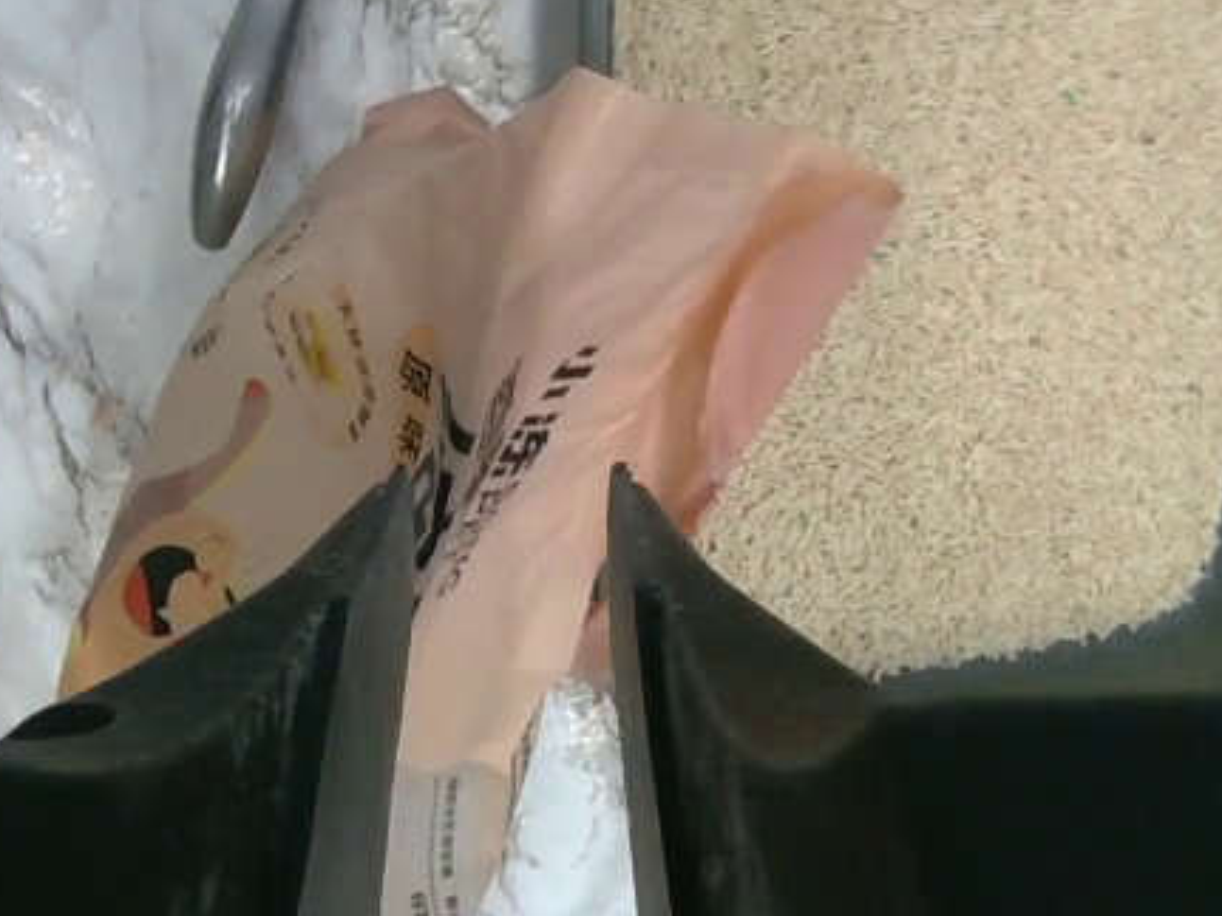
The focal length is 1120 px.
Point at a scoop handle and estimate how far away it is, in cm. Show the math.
Location: (242, 97)
Opposite edges: (216, 59), (284, 78)
Apparent size = √((284 - 216)² + (78 - 59)²) = 71 px
Real size ≈ 1.8 cm
Depth = focal length · real size / apparent size = 1120 · 1.8 / 71 = 28.4 cm
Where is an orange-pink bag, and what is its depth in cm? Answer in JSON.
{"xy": [506, 310], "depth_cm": 17.7}
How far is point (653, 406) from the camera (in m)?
0.24
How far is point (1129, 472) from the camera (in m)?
0.38
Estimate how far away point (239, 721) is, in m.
0.07
